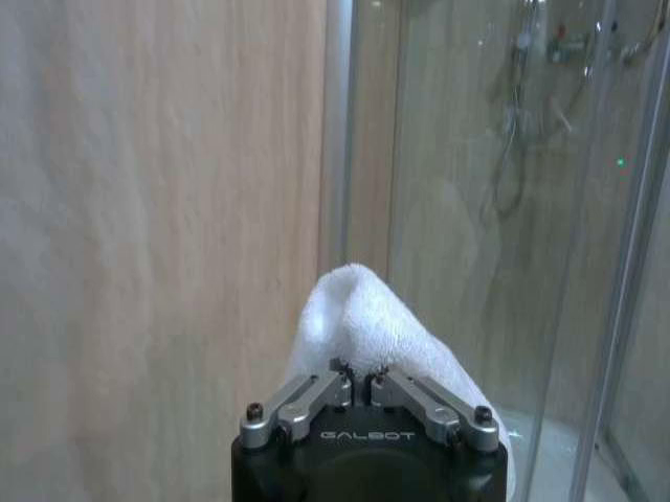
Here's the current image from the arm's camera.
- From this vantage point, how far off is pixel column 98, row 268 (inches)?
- The depth is 8.9 in.
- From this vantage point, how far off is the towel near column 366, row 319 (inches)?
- The depth is 7.0 in.
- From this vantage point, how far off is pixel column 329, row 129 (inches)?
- The depth is 20.8 in.
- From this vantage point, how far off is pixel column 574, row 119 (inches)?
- The depth is 17.8 in.
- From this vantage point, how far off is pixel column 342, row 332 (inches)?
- The depth is 7.3 in.
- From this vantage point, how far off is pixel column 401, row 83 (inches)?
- The depth is 19.7 in.
